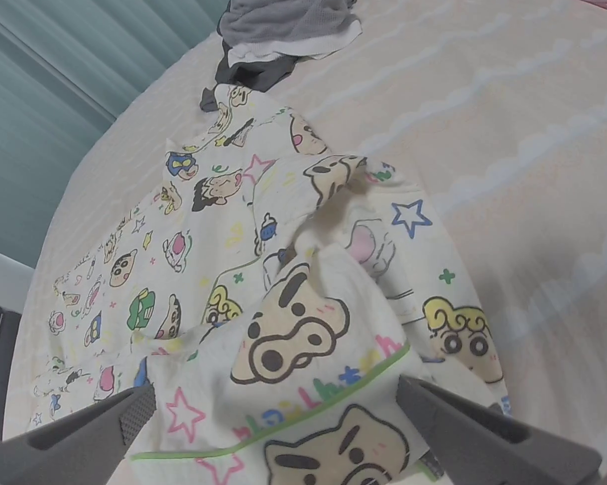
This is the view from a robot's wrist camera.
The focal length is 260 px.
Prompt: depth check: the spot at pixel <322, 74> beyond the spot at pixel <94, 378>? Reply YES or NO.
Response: YES

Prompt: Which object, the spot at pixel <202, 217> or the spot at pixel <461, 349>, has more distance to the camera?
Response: The spot at pixel <202, 217> is the more distant one.

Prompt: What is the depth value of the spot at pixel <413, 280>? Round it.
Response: 13 centimetres, roughly.

